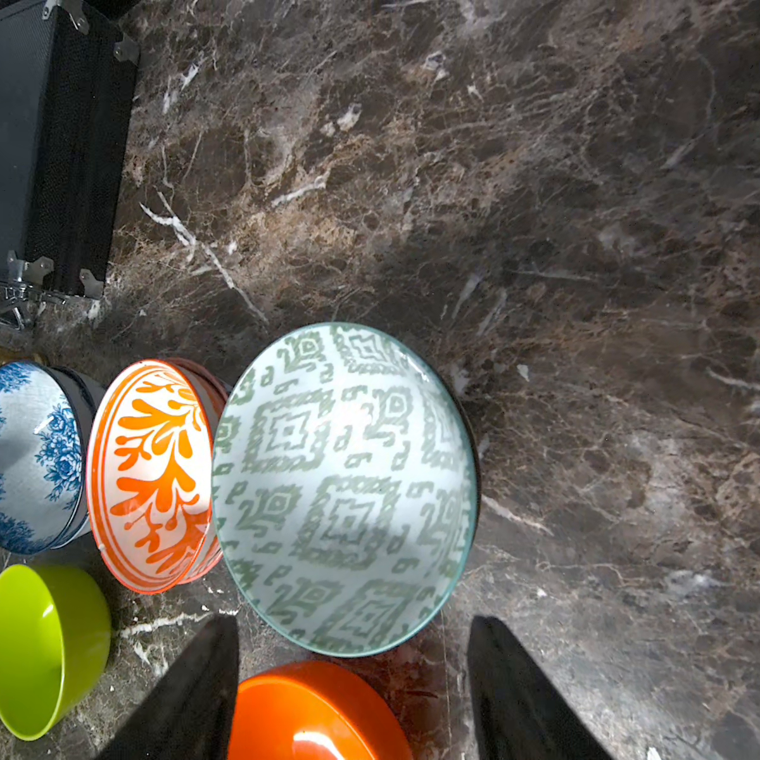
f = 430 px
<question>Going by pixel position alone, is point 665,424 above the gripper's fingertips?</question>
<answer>yes</answer>
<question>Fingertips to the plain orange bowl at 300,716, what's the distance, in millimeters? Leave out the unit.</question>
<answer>176</answer>
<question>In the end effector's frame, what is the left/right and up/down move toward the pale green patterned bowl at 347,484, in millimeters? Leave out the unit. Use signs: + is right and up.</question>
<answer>-1, -48</answer>
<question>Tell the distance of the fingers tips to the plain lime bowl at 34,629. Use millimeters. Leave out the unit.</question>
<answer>392</answer>
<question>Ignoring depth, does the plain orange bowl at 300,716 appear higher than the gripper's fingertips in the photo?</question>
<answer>no</answer>
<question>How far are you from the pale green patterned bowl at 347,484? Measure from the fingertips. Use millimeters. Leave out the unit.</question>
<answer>120</answer>
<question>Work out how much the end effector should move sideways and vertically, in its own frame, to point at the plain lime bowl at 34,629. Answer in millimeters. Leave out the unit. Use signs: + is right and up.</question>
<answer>-263, -236</answer>
